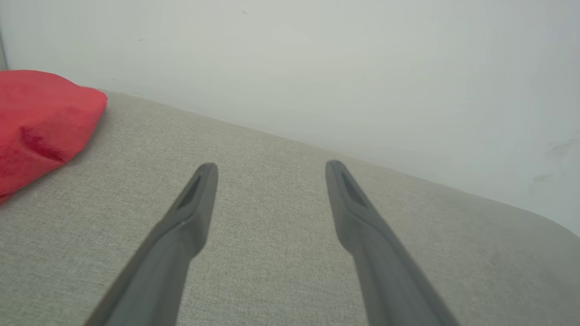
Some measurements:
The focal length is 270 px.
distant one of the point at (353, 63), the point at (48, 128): the point at (353, 63)
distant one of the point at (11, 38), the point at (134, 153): the point at (11, 38)
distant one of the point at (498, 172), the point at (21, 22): the point at (498, 172)
